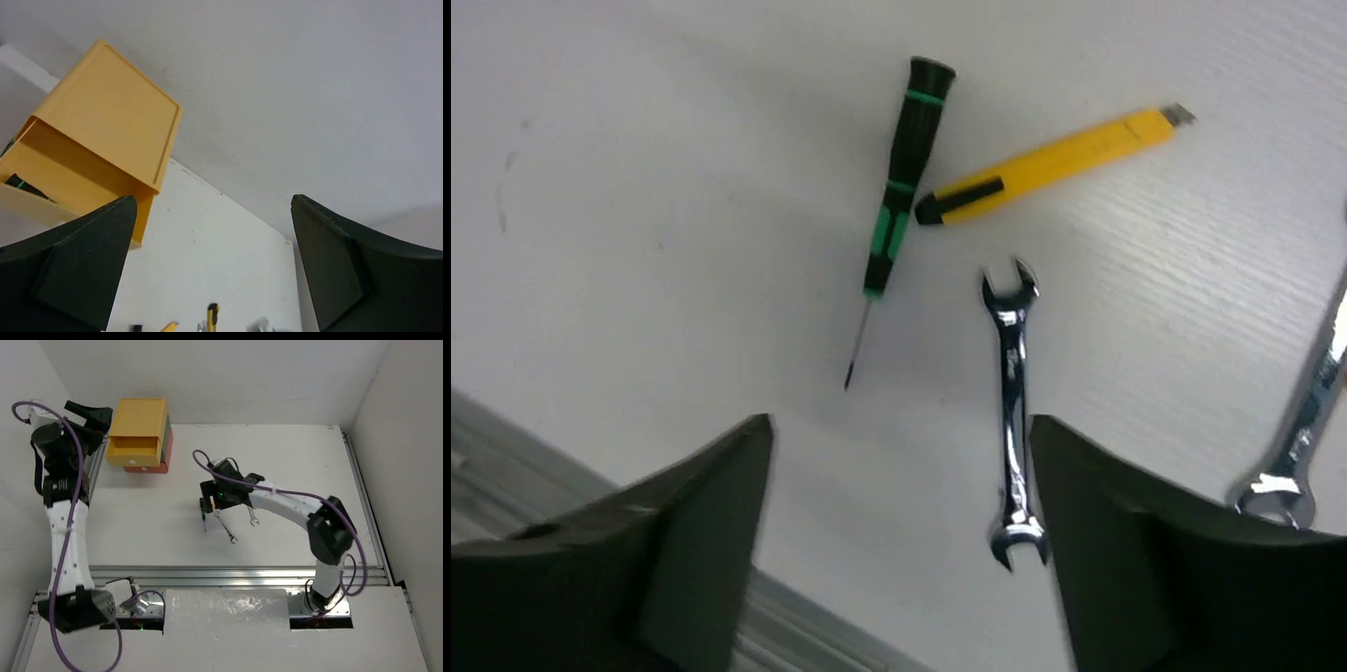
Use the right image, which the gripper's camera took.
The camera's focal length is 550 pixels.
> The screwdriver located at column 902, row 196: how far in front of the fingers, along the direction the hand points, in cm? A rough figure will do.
12
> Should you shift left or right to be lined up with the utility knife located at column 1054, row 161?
right
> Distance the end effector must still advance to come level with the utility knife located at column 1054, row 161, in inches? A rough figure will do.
5
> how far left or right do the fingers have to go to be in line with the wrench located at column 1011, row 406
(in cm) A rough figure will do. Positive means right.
+5
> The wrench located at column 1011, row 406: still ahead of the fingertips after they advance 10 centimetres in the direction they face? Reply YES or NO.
NO
